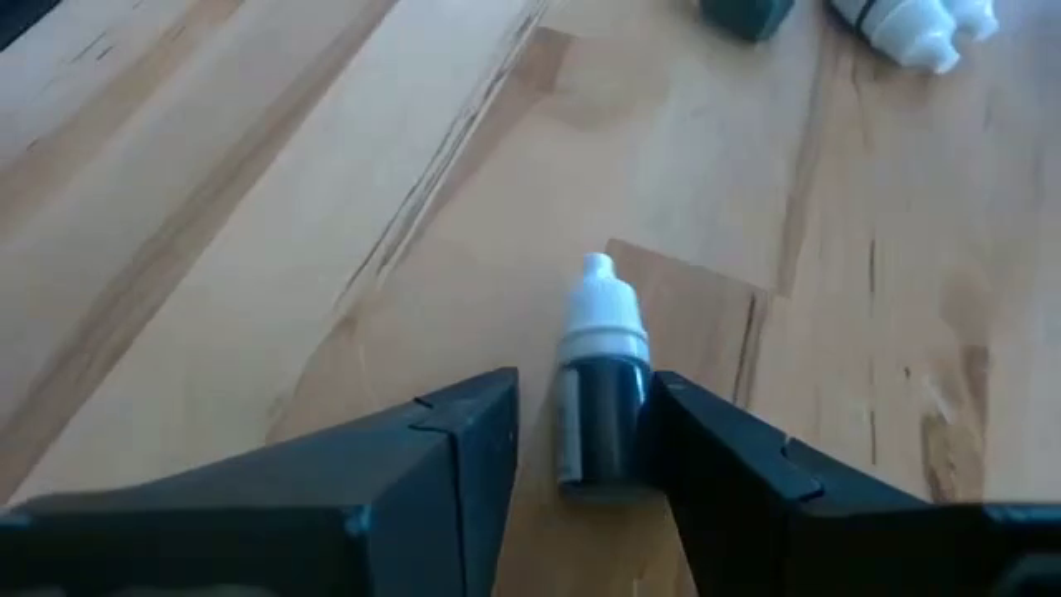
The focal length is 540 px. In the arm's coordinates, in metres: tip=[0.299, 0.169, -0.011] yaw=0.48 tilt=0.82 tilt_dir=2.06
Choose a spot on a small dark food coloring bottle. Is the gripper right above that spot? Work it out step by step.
Small dark food coloring bottle: pixel (599, 395)
Going straight down, the gripper lands at: (593, 389)
Offset right in the picture ≈ 0.000 m
Offset up in the picture ≈ -0.004 m
Picture right, in the arm's axes = (cos(yaw), sin(yaw)) = (cos(0.48), sin(0.48)) = (0.887, 0.462)
Picture up, in the arm's axes = (-sin(yaw), cos(yaw)) = (-0.462, 0.887)
Move = offset right × picture right + offset up × picture up = 0.000 × (0.887, 0.462) + (-0.004) × (-0.462, 0.887) = (0.002, -0.004) m
New position = tip + move = (0.299, 0.169) + (0.002, -0.004) = (0.301, 0.165) m
Distance to move = √(0.002² + (-0.004)²) = 0.004 m
Lined up (within 0.02 m)? 0.004 < 0.02, so yes
